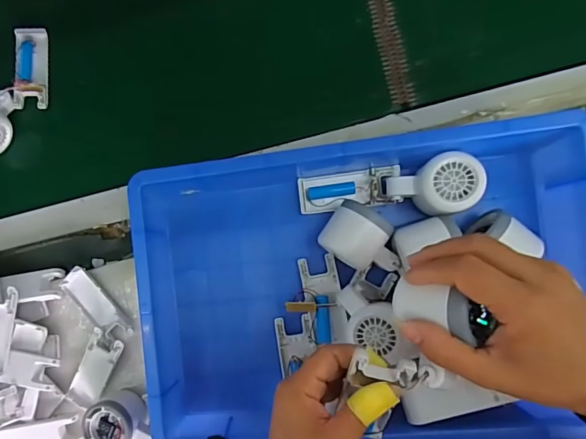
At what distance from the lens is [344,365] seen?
0.31 m

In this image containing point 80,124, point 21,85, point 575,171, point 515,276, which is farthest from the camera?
point 80,124

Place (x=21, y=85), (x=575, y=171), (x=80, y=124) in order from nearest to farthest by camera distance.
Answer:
1. (x=575, y=171)
2. (x=21, y=85)
3. (x=80, y=124)

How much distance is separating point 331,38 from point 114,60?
0.945ft

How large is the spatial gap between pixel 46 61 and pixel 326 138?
14.57 inches

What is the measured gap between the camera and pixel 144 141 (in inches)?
23.39

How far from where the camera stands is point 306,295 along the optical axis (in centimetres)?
46.9

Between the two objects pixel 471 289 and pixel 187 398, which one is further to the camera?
pixel 187 398

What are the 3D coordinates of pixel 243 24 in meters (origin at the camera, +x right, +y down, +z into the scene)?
(-0.072, -0.258, 0.600)

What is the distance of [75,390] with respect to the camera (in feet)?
1.54

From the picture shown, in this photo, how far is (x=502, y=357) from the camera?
0.891 ft

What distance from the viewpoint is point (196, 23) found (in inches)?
23.06

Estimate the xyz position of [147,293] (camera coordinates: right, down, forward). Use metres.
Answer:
(-0.148, 0.075, 0.410)

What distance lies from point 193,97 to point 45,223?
263mm

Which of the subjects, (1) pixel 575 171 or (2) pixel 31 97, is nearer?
(1) pixel 575 171

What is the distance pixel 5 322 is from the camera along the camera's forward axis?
1.460ft

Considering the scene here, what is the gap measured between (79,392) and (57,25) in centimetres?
46.5

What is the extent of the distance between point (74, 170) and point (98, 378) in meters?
0.29

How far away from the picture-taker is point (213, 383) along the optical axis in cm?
47.2

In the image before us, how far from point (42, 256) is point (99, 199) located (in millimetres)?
101

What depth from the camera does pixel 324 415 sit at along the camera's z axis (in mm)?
297

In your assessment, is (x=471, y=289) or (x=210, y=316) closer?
(x=471, y=289)

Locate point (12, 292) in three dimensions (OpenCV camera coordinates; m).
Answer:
(-0.328, 0.085, 0.449)
